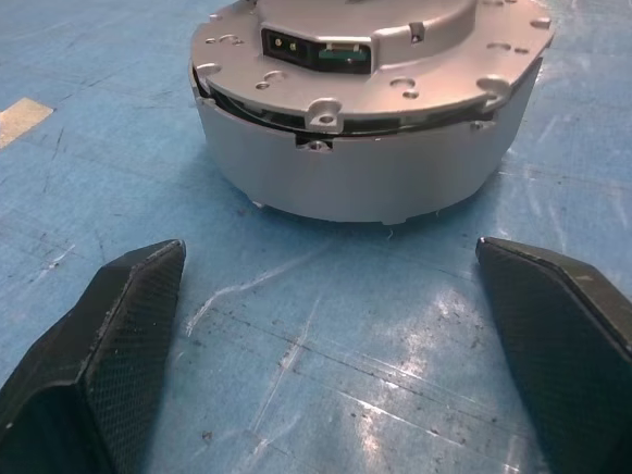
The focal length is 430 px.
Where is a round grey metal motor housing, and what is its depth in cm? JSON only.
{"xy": [370, 158], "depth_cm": 8.9}
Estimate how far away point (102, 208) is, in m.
0.133
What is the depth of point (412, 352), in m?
0.092
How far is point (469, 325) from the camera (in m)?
0.095
